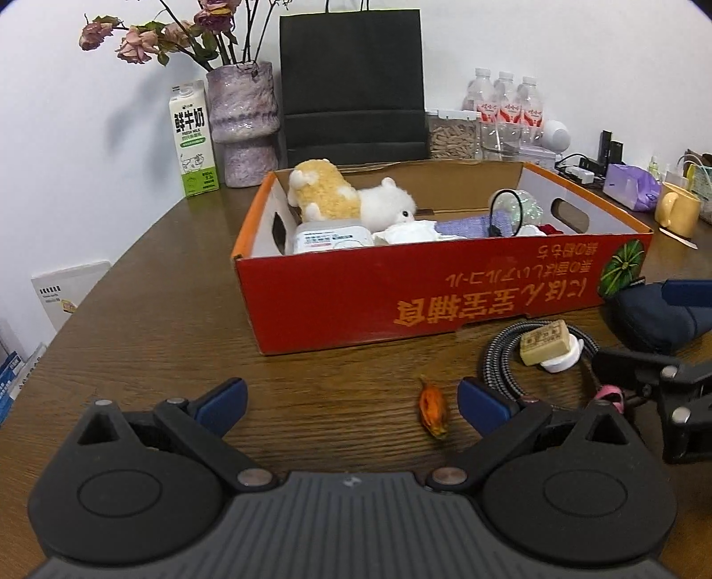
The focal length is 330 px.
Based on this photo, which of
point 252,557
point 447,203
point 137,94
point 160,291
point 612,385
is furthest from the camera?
point 137,94

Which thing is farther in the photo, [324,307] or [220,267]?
[220,267]

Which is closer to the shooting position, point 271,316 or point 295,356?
point 271,316

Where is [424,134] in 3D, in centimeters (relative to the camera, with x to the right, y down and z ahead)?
(13.0, -30.2, 55.0)

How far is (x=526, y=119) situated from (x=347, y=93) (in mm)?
404

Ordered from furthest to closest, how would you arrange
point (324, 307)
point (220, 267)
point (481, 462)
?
point (220, 267)
point (324, 307)
point (481, 462)

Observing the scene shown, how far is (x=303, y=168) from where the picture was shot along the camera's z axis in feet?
1.031

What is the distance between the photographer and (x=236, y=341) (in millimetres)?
227

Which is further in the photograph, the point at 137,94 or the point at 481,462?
the point at 137,94

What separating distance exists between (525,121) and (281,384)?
0.731 m

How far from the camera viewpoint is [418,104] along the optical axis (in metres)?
0.519

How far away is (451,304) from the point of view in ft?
0.660

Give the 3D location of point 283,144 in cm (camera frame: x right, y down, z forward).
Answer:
(-13.8, -30.3, 59.7)

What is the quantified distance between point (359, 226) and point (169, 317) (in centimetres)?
17.8

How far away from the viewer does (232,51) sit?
428mm

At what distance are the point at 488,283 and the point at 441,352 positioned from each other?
0.174 feet

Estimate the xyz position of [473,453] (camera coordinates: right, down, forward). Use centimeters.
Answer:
(2.8, 3.6, 6.8)

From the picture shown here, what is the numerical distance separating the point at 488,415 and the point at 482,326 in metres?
0.124

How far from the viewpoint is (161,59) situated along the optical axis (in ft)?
1.249

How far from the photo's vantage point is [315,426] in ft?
0.549

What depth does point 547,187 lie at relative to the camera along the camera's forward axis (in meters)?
0.339

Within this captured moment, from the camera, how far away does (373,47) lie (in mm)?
460

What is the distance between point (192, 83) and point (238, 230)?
0.386 m
